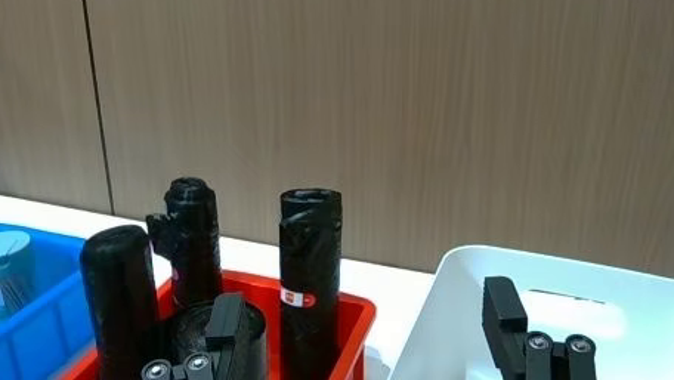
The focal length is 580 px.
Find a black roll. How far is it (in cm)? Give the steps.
Position in the image: (311, 226)
Edge pixels: (281, 297), (337, 297)
Size in pixels = 337 − 281 = 56 px
Physical size ≈ 4.1 cm
Distance from the camera = focal length × physical size ÷ size in pixels = 580 × 4.1 ÷ 56 = 42.5 cm
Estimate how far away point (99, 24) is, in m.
0.666
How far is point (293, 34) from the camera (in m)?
0.597
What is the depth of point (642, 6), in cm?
48.8
